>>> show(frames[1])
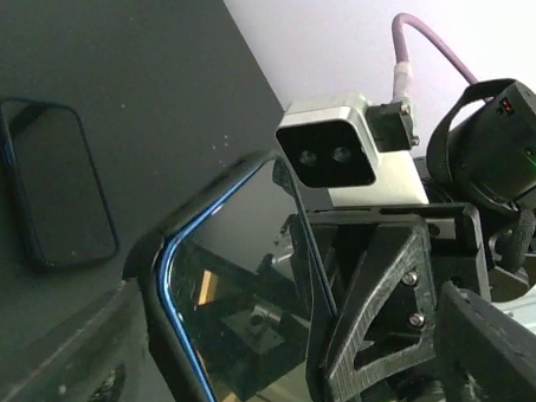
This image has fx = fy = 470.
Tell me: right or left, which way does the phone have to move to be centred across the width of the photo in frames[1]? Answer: right
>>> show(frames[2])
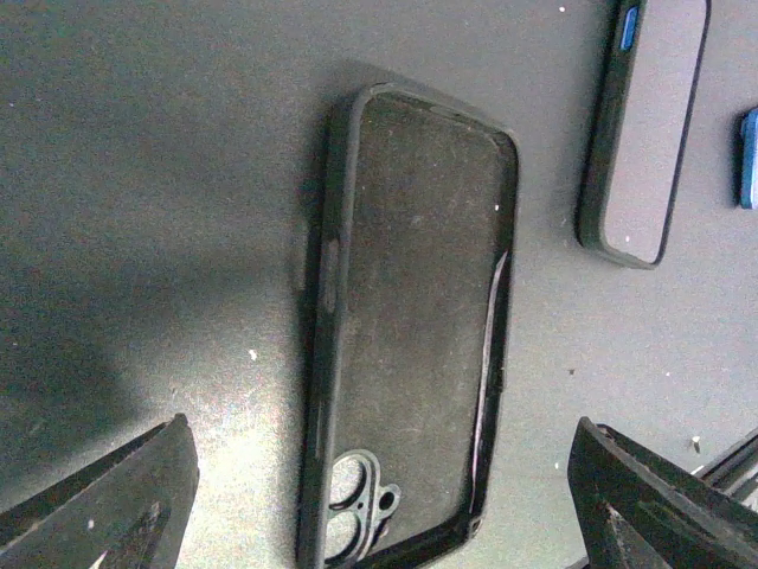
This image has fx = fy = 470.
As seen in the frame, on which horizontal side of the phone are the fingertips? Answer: left
